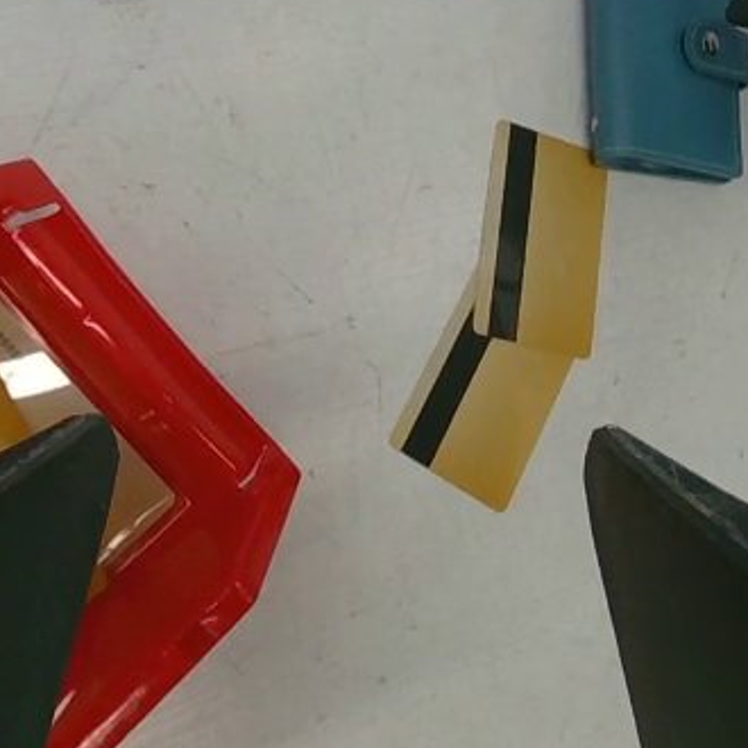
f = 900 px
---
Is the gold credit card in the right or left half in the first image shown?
right
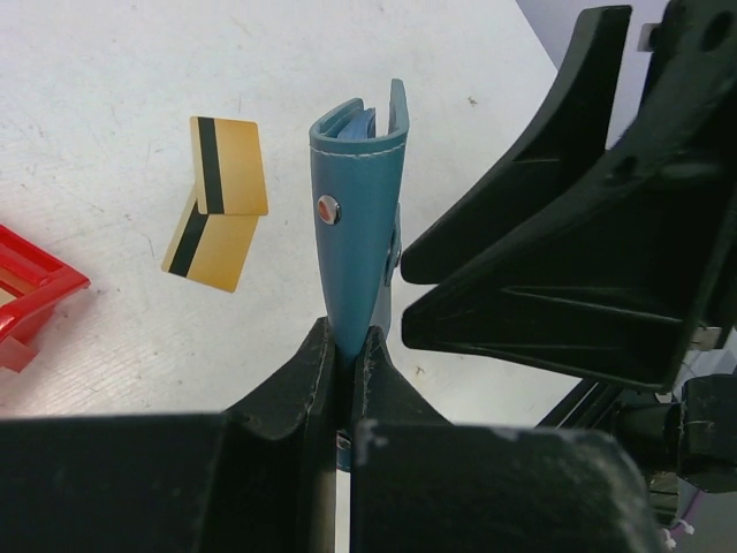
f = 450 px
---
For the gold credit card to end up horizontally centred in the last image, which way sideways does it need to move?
right
